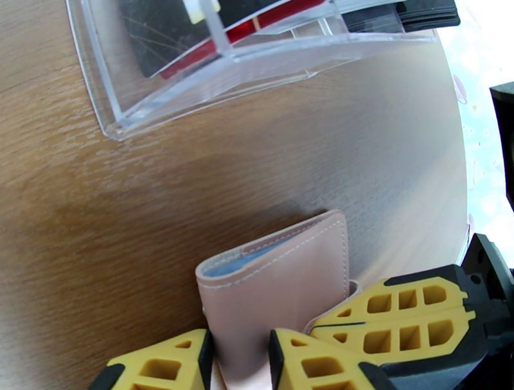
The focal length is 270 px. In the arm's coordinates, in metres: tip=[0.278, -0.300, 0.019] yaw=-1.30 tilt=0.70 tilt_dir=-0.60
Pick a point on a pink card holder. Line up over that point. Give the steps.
Pink card holder: pixel (283, 282)
Spot straight below the gripper: (252, 334)
Offset right in the image ≈ 0.009 m
Offset up in the image ≈ 0.021 m
Image right, in the arm's axes = (cos(yaw), sin(yaw)) = (cos(-1.30), sin(-1.30)) = (0.267, -0.964)
Image up, in the arm's axes = (-sin(yaw), cos(yaw)) = (0.964, 0.267)
Move = offset right × image right + offset up × image up = 0.009 × (0.267, -0.964) + 0.021 × (0.964, 0.267) = (0.023, -0.003) m
New position = tip + move = (0.278, -0.300) + (0.023, -0.003) = (0.301, -0.303) m
Distance to move = √(0.023² + (-0.003)²) = 0.023 m
Lined up before moving (within 0.02 m)? 0.023 ≥ 0.02, so no
